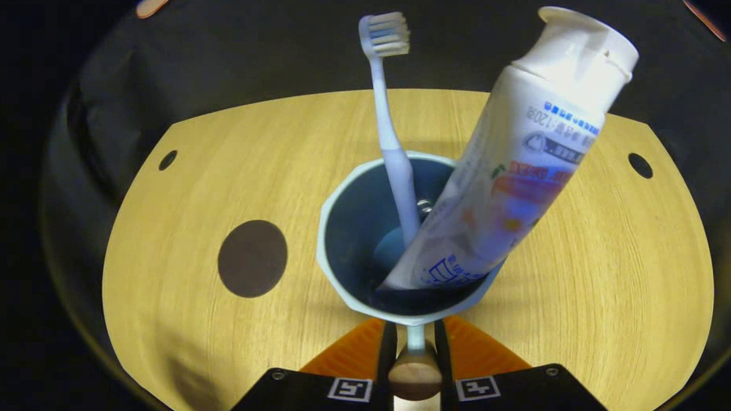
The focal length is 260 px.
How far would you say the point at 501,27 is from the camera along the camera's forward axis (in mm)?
203

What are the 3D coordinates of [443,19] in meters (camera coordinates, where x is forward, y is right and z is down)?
(0.221, 0.084, -0.270)

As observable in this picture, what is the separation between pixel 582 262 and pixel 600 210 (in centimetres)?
8.0

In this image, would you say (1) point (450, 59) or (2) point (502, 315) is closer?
(2) point (502, 315)

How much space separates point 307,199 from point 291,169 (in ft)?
0.193

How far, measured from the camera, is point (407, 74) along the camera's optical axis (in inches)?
13.15

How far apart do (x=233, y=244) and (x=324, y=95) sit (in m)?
0.301

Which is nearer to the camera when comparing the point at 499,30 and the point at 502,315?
the point at 502,315

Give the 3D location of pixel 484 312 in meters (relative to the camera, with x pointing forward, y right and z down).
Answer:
(0.166, 0.091, 0.099)

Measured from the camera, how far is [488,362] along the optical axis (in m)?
0.073

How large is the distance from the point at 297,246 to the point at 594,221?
0.310 metres

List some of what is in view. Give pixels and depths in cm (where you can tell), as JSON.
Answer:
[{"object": "small brown knob-ended handle", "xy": [414, 374]}, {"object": "toothbrush", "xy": [389, 128]}, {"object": "toothpaste", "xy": [510, 174]}, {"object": "coaster", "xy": [252, 258], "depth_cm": 24.0}]

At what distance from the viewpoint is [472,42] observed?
24.6 cm

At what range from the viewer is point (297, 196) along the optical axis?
27.4cm

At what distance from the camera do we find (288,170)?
0.981 ft

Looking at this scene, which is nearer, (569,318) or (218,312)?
(569,318)

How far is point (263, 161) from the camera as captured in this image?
1.044ft

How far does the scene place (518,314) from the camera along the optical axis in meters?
0.157
